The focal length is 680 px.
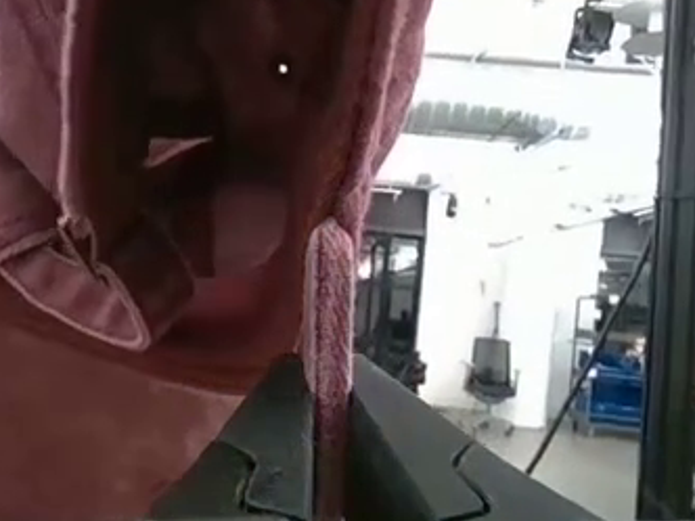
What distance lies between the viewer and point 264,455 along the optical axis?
7.0 centimetres

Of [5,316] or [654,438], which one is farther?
[654,438]

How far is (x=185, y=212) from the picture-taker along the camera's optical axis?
0.156m

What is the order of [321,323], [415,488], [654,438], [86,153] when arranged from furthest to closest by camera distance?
[654,438]
[86,153]
[321,323]
[415,488]

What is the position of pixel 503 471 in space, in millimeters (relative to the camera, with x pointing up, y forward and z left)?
(-21, 70, -15)

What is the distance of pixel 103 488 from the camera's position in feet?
0.507

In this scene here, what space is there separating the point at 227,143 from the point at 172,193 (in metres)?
0.018

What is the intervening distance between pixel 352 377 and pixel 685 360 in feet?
2.096

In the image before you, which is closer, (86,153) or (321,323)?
(321,323)

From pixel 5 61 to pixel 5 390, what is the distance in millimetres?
78

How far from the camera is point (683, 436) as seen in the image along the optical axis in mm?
651

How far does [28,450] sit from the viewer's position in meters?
0.152

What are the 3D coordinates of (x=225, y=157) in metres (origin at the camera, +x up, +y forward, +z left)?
(0.024, 0.159, 0.029)

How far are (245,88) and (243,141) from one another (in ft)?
0.039

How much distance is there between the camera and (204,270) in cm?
15.6

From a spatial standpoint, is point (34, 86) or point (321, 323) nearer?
point (321, 323)

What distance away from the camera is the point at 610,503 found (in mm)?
4763

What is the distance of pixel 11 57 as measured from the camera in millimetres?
149

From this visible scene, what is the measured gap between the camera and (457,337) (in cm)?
552.0

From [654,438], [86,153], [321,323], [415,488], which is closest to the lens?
[415,488]

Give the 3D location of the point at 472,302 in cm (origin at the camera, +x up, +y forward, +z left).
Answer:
(-33.0, 555.1, -96.2)

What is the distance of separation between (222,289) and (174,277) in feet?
0.038

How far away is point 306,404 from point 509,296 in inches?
224.06
